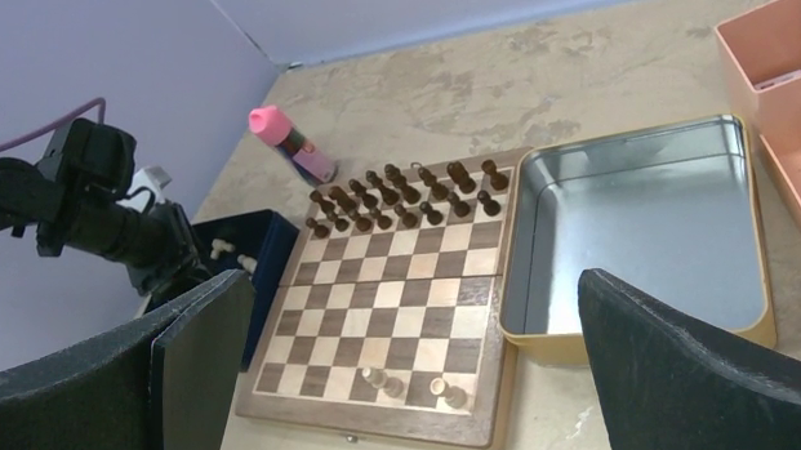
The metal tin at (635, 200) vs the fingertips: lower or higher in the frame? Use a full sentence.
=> The metal tin at (635, 200) is higher in the frame.
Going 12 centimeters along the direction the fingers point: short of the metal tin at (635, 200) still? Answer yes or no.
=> Yes.
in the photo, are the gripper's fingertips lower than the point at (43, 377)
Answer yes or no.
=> No.
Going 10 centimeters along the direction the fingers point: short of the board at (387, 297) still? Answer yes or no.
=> Yes.
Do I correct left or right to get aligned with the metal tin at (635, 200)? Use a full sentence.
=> To line up with the metal tin at (635, 200), the gripper must shift right.
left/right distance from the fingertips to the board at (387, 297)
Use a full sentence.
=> The off-center distance of the board at (387, 297) from the gripper centerline is 0.029 meters left.
